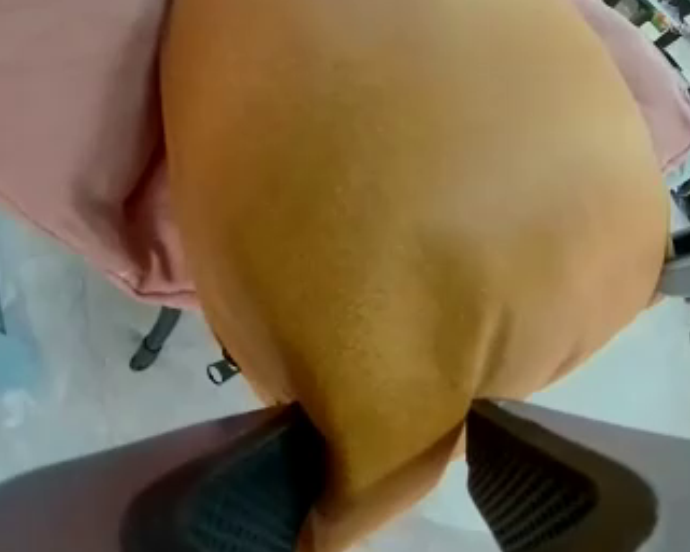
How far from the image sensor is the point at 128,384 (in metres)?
0.59

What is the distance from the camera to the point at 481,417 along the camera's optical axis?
0.08 m

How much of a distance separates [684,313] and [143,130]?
225.6cm

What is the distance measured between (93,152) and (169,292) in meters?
0.08

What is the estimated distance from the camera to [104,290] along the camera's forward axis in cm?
63.2

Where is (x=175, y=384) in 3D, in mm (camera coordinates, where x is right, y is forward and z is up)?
(-343, 623, -221)

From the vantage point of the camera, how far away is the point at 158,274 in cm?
16.5

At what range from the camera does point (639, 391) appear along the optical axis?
965 millimetres

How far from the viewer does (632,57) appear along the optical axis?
0.21m

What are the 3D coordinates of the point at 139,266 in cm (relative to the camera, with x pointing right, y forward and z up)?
(-10.4, 15.5, 0.4)

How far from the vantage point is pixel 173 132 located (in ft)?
0.41

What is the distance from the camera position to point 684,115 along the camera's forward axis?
207 millimetres

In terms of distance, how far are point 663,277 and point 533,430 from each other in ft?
0.78

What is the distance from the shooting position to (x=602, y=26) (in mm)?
226

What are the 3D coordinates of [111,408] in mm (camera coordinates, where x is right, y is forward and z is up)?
(-465, 569, -265)
